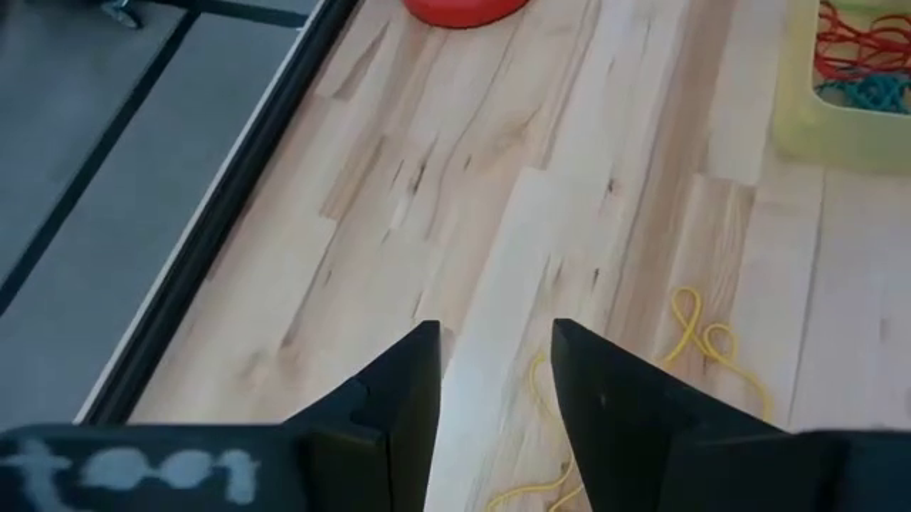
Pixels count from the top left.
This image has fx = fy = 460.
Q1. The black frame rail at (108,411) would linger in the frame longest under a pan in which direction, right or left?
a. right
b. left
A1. b. left

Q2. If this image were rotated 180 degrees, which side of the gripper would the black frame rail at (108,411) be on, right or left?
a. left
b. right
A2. b. right

